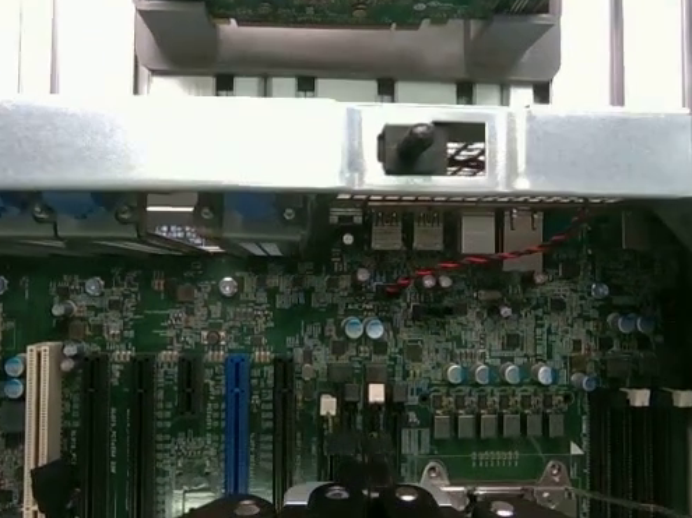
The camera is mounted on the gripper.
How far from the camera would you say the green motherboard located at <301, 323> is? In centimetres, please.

Approx. 24.6 cm

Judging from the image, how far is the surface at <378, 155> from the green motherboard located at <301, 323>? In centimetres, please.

Approx. 15.6 cm

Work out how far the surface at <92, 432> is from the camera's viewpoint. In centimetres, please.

Approx. 22.9 cm

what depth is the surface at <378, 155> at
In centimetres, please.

Approx. 10.0 cm

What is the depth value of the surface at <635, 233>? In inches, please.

Approx. 9.3 in

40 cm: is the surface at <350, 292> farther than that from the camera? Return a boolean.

False

